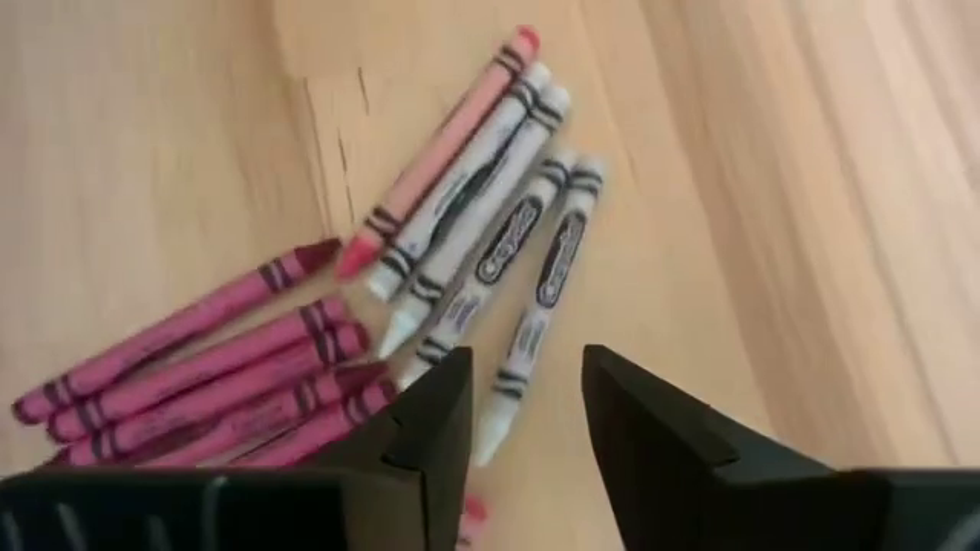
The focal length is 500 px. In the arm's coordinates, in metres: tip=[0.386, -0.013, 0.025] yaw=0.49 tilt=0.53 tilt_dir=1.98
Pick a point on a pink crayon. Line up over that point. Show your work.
Pink crayon: pixel (317, 352)
Spot straight below the gripper: (519, 363)
Offset right in the image ≈ -0.055 m
Offset up in the image ≈ 0.002 m
Image right, in the arm's axes = (cos(yaw), sin(yaw)) = (cos(0.49), sin(0.49)) = (0.882, 0.471)
Image up, in the arm's axes = (-sin(yaw), cos(yaw)) = (-0.471, 0.882)
Move = offset right × image right + offset up × image up = -0.055 × (0.882, 0.471) + 0.002 × (-0.471, 0.882) = (-0.049, -0.024) m
New position = tip + move = (0.386, -0.013) + (-0.049, -0.024) = (0.337, -0.037) m
Distance to move = √((-0.049)² + (-0.024)²) = 0.055 m
Lined up to begin with (within 0.02 m)? 0.055 ≥ 0.02, so no
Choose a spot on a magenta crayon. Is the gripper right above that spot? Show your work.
Magenta crayon: pixel (141, 392)
Spot straight below the gripper: (519, 363)
Offset right in the image ≈ -0.098 m
Offset up in the image ≈ -0.008 m
Image right, in the arm's axes = (cos(yaw), sin(yaw)) = (cos(0.49), sin(0.49)) = (0.882, 0.471)
Image up, in the arm's axes = (-sin(yaw), cos(yaw)) = (-0.471, 0.882)
Move = offset right × image right + offset up × image up = -0.098 × (0.882, 0.471) + (-0.008) × (-0.471, 0.882) = (-0.083, -0.053) m
New position = tip + move = (0.386, -0.013) + (-0.083, -0.053) = (0.303, -0.066) m
Distance to move = √((-0.083)² + (-0.053)²) = 0.098 m
Lined up (within 0.02 m)? 0.098 ≥ 0.02, so no
